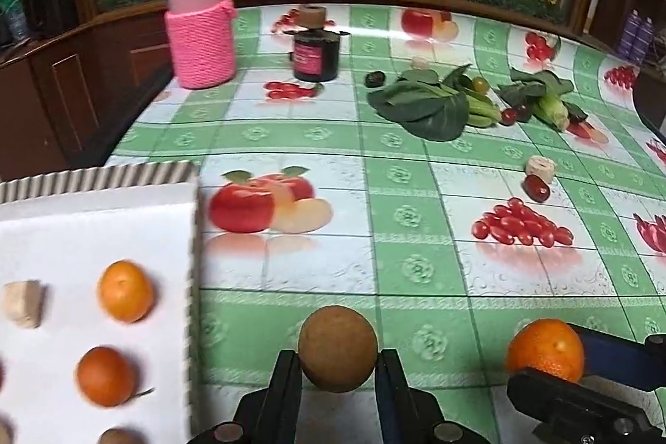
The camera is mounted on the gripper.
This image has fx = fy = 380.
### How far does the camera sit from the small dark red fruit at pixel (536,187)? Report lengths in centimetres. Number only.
28.2

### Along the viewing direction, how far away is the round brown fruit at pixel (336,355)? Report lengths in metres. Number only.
0.108

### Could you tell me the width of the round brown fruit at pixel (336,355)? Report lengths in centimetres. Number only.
2.5

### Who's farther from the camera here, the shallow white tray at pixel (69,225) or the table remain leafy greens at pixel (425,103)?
table remain leafy greens

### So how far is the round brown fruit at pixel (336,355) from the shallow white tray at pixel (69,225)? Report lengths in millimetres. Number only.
237

